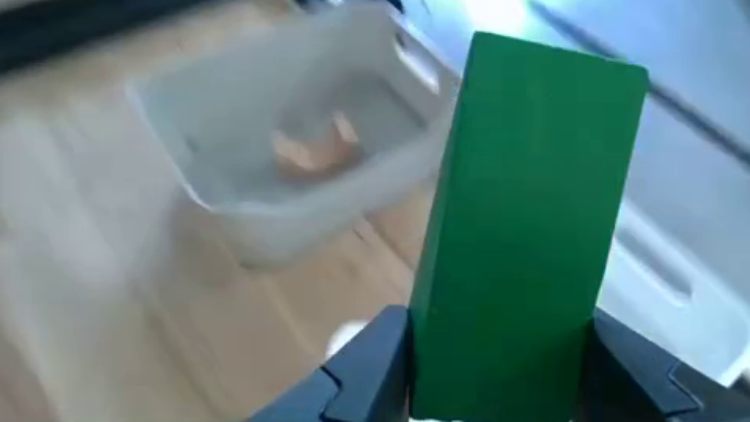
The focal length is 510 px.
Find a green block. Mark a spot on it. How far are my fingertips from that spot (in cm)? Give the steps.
Where the fingertips would meet: at (485, 323), depth ≈ 10.9 cm
Green block: at (529, 227), depth ≈ 8.4 cm
Forward = object depth − fingertip depth = 8.4 − 10.9 = -2.5 cm
Right of the fingertips ≈ 0.5 cm
Down from the fingertips ≈ -2.0 cm
Straight-line distance = √(forward² + right² + down²) = √((-2.5)² + 0.5² + (-2.0)²) = 3.2 cm
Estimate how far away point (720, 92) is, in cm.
187.1
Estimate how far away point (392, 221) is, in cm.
38.3
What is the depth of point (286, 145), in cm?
37.5
